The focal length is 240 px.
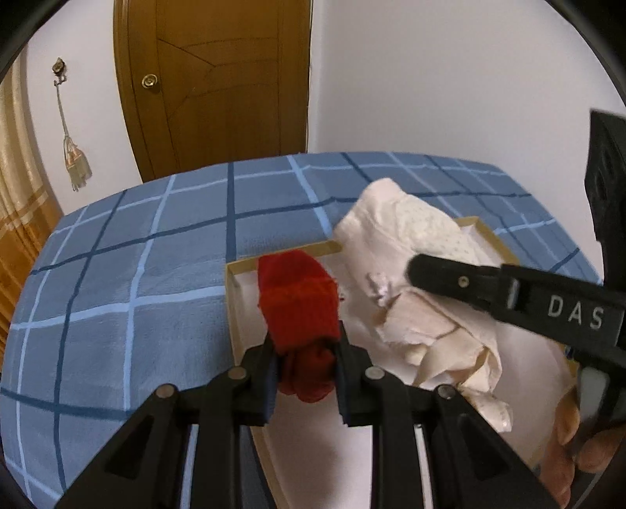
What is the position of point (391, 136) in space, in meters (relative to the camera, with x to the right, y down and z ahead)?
(0.356, -0.554, 0.861)

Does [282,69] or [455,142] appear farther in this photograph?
[282,69]

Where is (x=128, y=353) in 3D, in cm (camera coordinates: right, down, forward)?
(-15.1, 7.3, 15.2)

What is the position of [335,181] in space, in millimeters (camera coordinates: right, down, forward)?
(43, -128, 338)

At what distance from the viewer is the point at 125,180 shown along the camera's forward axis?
30.74 inches

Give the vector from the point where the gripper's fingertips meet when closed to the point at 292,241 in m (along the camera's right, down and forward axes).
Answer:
(-0.015, -0.062, 0.116)

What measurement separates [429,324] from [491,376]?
50mm

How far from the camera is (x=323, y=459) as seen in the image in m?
0.118

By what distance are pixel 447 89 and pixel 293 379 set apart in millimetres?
935

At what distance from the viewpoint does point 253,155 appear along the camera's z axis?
1119mm

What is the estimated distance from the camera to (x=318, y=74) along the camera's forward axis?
97.1 cm

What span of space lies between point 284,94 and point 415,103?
64.8 cm

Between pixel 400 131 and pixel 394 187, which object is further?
pixel 400 131

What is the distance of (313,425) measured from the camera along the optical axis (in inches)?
5.28

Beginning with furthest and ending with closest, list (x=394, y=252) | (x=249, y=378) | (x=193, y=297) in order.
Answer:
(x=193, y=297), (x=394, y=252), (x=249, y=378)

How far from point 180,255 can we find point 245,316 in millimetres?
109

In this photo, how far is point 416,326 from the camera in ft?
0.364

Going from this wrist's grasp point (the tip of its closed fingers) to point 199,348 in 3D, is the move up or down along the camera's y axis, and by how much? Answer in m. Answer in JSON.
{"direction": "down", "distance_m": 0.027}

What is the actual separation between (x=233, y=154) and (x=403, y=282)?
1165mm

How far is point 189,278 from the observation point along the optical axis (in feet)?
0.685

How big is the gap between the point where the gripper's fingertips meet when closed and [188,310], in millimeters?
116

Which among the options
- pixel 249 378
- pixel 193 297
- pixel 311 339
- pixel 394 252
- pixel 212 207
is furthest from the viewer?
pixel 212 207

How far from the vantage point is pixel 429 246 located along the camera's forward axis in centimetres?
11.9

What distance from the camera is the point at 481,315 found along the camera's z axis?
9.9cm

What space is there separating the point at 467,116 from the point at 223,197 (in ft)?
2.629

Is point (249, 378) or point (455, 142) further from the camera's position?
point (455, 142)

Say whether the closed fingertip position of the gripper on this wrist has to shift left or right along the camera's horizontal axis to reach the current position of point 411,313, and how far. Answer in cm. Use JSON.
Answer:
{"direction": "right", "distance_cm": 5.4}
